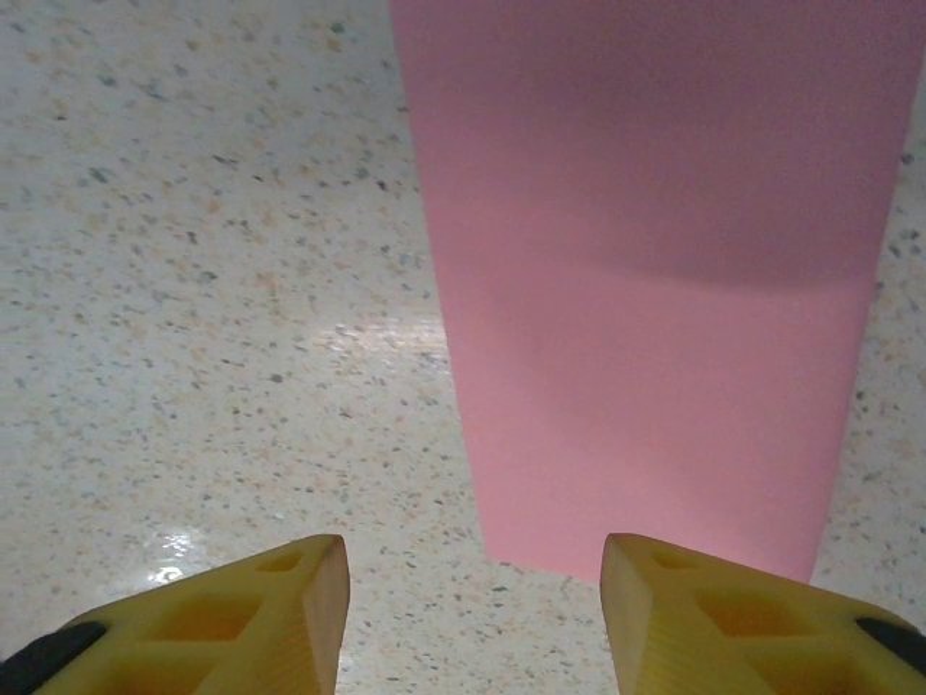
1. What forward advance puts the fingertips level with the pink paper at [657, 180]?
6.4 cm.
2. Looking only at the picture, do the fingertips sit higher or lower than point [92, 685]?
Higher.
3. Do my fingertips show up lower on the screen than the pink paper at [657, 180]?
Yes.
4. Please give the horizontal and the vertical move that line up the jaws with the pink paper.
4.2 cm to the right; 5.1 cm up.
